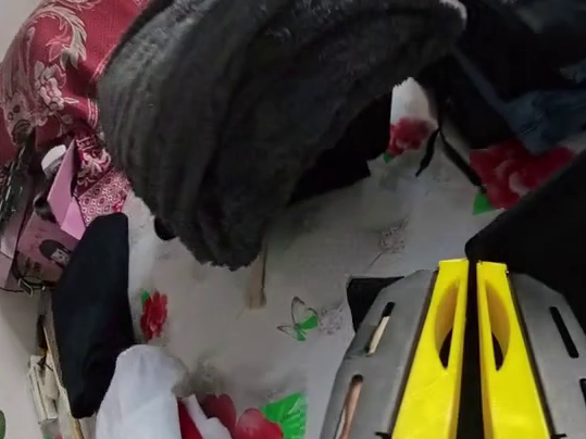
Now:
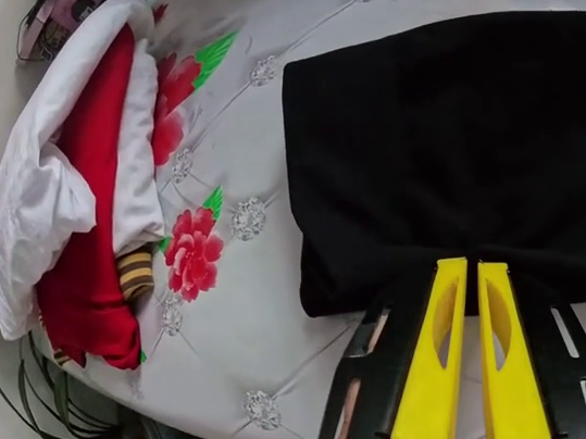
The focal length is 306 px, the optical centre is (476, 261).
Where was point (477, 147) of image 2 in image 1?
out of view
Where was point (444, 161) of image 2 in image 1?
out of view
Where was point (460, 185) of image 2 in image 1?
out of view
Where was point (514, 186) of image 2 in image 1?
out of view
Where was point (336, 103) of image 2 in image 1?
out of view
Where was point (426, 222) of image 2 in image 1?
out of view
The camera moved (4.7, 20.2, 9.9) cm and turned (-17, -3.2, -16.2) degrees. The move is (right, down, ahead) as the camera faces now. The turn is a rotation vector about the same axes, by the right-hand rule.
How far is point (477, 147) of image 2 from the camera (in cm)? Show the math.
Same point in image 1: out of view, so can't triangulate
Depth: about 16.6 cm
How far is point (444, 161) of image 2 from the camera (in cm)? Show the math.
Same point in image 1: out of view, so can't triangulate
Depth: about 16.6 cm
